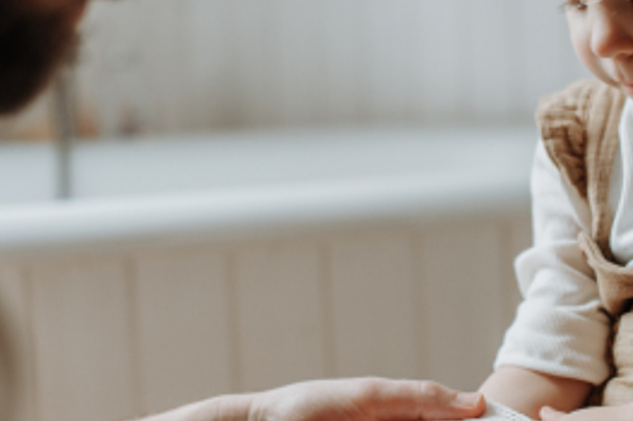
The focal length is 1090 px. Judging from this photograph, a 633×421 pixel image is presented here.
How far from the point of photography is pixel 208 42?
8.99 ft

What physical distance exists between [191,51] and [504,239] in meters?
1.63

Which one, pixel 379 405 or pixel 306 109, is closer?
pixel 379 405

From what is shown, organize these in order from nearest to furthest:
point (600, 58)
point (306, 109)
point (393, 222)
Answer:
point (600, 58), point (393, 222), point (306, 109)

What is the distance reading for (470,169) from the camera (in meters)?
2.15

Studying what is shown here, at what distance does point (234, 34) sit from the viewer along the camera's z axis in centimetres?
273

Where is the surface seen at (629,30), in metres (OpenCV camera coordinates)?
(0.22, -0.13, 0.75)

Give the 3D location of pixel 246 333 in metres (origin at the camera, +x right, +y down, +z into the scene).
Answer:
(-0.08, 0.14, 1.25)

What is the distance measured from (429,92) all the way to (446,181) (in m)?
1.19

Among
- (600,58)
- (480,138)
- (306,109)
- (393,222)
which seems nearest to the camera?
(600,58)

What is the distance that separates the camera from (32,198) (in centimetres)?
241

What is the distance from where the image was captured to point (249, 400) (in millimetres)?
851

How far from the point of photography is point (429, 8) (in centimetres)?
240

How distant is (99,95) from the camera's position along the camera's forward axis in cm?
266

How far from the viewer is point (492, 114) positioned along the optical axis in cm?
233

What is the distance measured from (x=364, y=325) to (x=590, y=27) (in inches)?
22.9

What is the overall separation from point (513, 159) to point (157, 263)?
963 millimetres

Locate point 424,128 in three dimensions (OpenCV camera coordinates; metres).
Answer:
(0.24, -0.18, 2.35)

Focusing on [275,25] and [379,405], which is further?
[275,25]

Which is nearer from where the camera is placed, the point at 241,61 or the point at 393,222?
the point at 393,222

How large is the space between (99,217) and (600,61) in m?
0.65

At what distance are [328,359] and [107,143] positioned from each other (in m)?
1.36

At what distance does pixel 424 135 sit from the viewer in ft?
7.51
